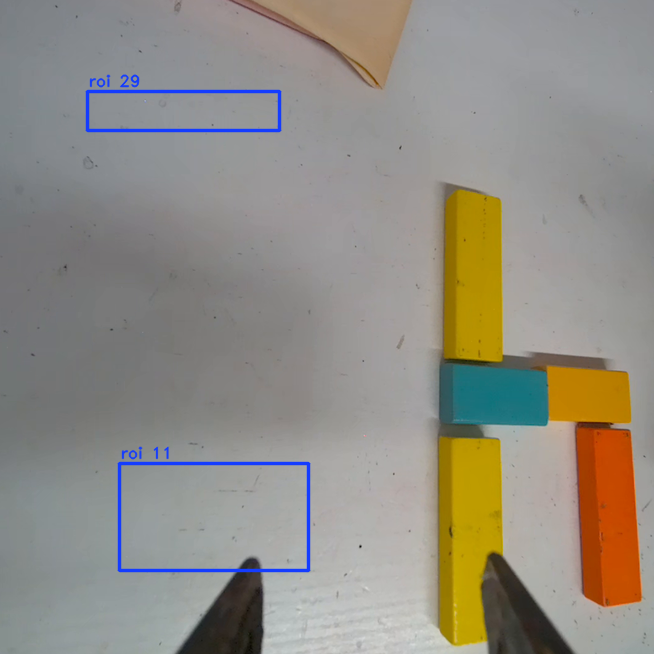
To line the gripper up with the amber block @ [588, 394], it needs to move five inches to the right.
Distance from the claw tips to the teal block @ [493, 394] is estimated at six inches.
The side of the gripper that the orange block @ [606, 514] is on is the right.
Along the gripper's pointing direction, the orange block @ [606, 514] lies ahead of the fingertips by four inches.
